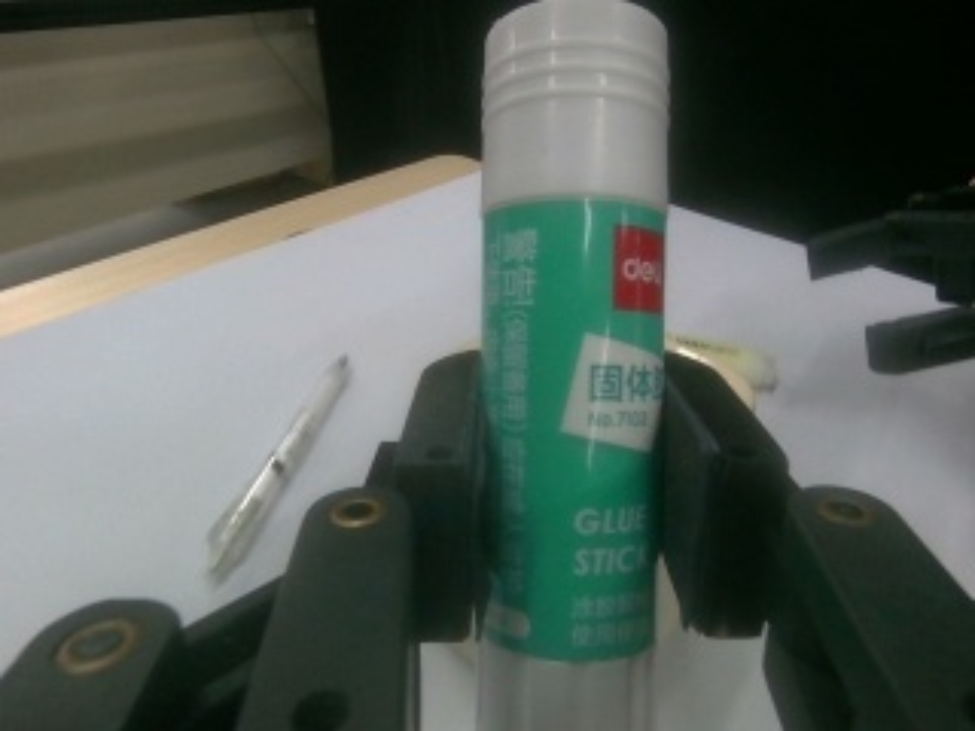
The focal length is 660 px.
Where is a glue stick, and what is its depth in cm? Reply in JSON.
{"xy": [574, 80], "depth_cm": 8.6}
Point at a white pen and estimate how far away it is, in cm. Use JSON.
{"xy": [233, 534], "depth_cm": 26.4}
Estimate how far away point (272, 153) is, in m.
1.715
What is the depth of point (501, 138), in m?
0.091
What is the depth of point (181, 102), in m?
1.471
